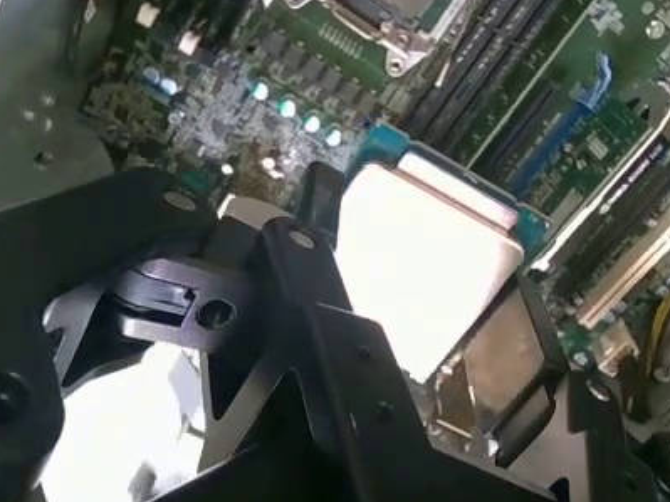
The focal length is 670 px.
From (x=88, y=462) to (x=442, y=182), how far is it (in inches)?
17.33

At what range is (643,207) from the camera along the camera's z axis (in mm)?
334

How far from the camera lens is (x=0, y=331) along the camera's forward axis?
70 millimetres

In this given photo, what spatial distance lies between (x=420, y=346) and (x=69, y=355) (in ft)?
0.272

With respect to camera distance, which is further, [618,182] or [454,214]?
[618,182]

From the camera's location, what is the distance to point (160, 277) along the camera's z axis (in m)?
0.099

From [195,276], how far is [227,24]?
24.4 cm

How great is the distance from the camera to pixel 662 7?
0.299m

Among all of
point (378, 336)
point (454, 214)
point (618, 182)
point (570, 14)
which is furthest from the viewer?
point (570, 14)

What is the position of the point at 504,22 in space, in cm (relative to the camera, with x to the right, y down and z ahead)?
(7.9, -10.6, 30.5)

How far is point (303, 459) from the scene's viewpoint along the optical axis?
0.253 feet

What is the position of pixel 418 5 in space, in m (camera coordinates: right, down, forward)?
(0.039, -0.112, 0.306)

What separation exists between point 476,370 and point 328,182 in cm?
5.2

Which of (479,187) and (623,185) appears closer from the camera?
(479,187)

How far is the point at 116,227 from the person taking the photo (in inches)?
3.68

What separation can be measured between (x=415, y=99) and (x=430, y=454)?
0.269 meters

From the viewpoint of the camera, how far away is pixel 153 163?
353 millimetres

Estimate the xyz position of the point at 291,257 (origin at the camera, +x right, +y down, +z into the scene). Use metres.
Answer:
(-0.007, 0.001, 0.105)

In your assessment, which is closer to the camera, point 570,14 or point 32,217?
point 32,217

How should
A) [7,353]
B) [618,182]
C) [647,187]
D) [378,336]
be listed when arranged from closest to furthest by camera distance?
[7,353]
[378,336]
[618,182]
[647,187]

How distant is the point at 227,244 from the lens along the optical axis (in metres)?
0.112

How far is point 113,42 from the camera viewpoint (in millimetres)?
327

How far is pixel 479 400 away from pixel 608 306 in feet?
0.834
